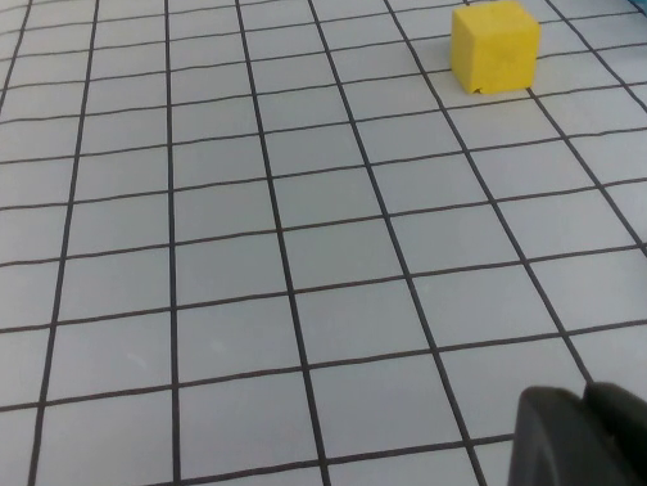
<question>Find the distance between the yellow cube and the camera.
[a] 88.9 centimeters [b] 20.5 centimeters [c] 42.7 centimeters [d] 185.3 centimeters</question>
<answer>c</answer>
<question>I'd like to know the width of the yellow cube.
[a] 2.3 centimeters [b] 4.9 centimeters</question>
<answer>b</answer>
